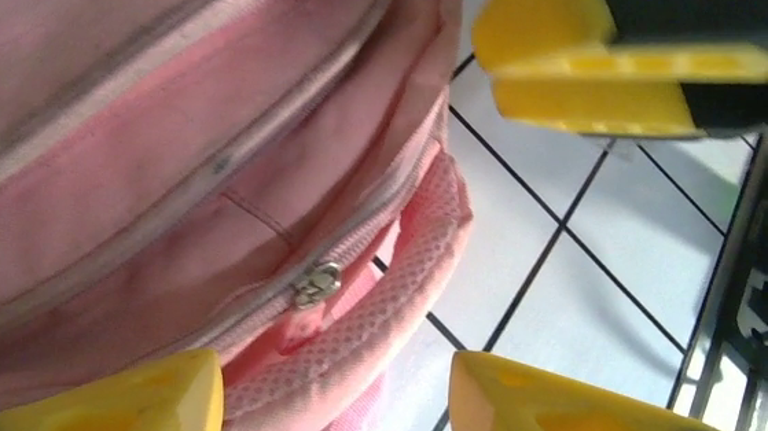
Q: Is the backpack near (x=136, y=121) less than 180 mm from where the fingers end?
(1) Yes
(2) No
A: 1
